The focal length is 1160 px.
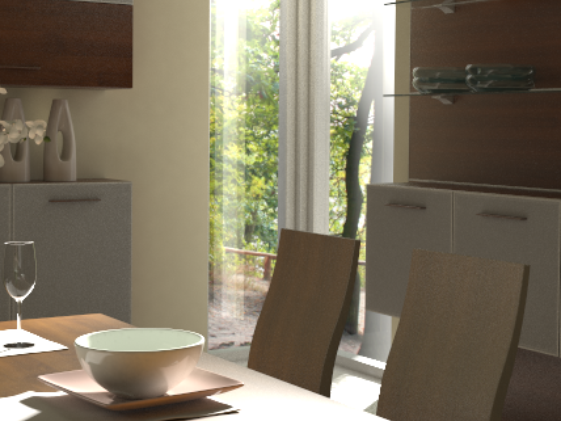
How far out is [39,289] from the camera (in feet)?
17.6

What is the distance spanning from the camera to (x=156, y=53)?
595 centimetres

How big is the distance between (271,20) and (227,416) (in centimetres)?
460

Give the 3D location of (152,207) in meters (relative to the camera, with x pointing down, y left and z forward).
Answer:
(-0.02, 0.65, 6.00)

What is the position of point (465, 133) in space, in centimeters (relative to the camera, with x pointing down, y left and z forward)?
(-34, -82, 510)

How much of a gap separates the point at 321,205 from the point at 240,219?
456 millimetres

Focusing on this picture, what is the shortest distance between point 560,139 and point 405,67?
1.15 meters

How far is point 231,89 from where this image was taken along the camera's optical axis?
249 inches

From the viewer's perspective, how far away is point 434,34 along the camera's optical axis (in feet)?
17.3

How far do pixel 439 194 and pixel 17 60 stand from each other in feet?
6.52

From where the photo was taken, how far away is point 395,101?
221 inches

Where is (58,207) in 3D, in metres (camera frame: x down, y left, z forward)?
(-0.01, 1.01, 5.39)

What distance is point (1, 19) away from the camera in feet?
17.0

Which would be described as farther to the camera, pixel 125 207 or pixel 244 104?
pixel 244 104

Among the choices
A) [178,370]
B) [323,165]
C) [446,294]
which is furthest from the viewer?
[323,165]

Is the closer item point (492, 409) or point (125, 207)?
point (492, 409)

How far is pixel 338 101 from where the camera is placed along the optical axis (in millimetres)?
6257

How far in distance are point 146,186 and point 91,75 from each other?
0.77m

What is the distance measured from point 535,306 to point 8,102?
260cm

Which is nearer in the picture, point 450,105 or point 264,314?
point 264,314

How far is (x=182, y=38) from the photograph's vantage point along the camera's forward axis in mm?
6016

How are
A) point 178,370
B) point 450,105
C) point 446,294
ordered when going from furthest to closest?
point 450,105 > point 446,294 > point 178,370

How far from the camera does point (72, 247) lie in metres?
5.44
